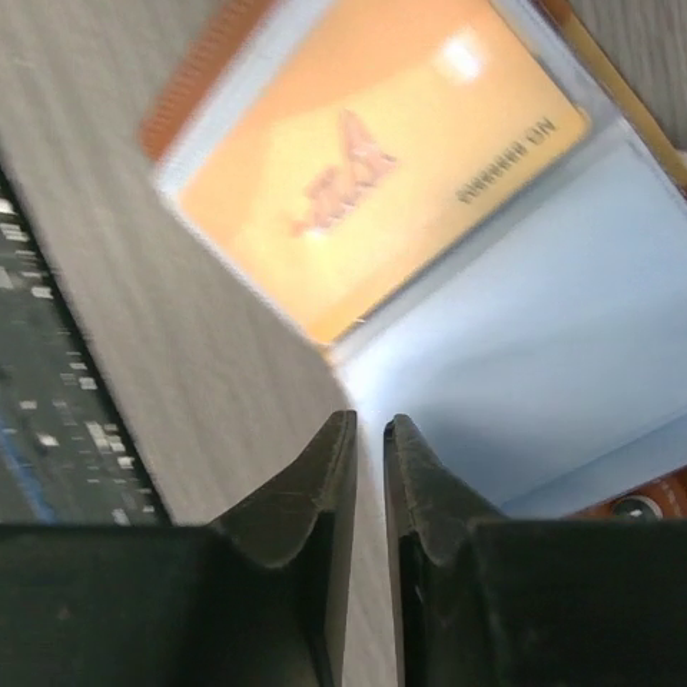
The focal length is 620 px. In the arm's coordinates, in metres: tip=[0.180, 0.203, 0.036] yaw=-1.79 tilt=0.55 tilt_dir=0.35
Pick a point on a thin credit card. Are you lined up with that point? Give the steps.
Thin credit card: at (410, 120)
Spot straight below the gripper: (379, 406)
Gap right in the picture ≈ 0.006 m
Gap up in the picture ≈ 0.069 m
Picture right, in the arm's axes = (cos(yaw), sin(yaw)) = (cos(-1.79), sin(-1.79)) = (-0.217, -0.976)
Picture up, in the arm's axes = (-sin(yaw), cos(yaw)) = (0.976, -0.217)
Move = gap right × picture right + gap up × picture up = 0.006 × (-0.217, -0.976) + 0.069 × (0.976, -0.217) = (0.066, -0.021) m
Target = tip + move = (0.180, 0.203) + (0.066, -0.021) = (0.246, 0.182) m
Length of the move = √(0.066² + (-0.021)²) = 0.069 m
Lined up (within 0.02 m)? 0.069 ≥ 0.02, so no
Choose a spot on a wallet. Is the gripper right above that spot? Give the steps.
Wallet: at (422, 171)
Spot straight below the gripper: (379, 406)
Gap right in the picture ≈ 0.009 m
Gap up in the picture ≈ 0.058 m
Picture right, in the arm's axes = (cos(yaw), sin(yaw)) = (cos(-1.79), sin(-1.79)) = (-0.217, -0.976)
Picture up, in the arm's axes = (-sin(yaw), cos(yaw)) = (0.976, -0.217)
Move = gap right × picture right + gap up × picture up = 0.009 × (-0.217, -0.976) + 0.058 × (0.976, -0.217) = (0.055, -0.021) m
Target = tip + move = (0.180, 0.203) + (0.055, -0.021) = (0.235, 0.182) m
Length of the move = √(0.055² + (-0.021)²) = 0.059 m
Lined up (within 0.02 m)? 0.059 ≥ 0.02, so no
